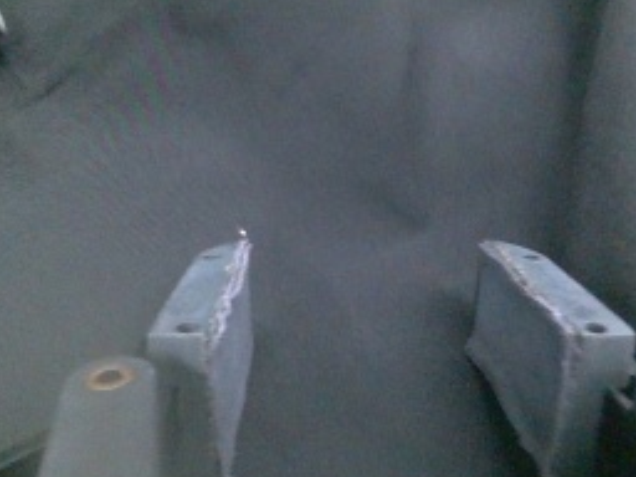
**Question:** Estimate the camera's range to the spot at 525,229. Report lengths in inches.
**Answer:** About 4.9 inches

**Question:** Work out whether the spot at 438,341 or the spot at 493,88 is the more distant one.
**Answer:** The spot at 493,88

**Question:** Please tell me the depth of the spot at 274,448 as seen from the camera. Report lengths in inches.
**Answer:** About 3.6 inches

**Question:** The spot at 274,40 or the spot at 577,436, farther from camera?
**Answer:** The spot at 274,40

**Question:** What depth would a depth sensor at the camera report for the spot at 45,180 in inches?
**Answer:** About 5.0 inches

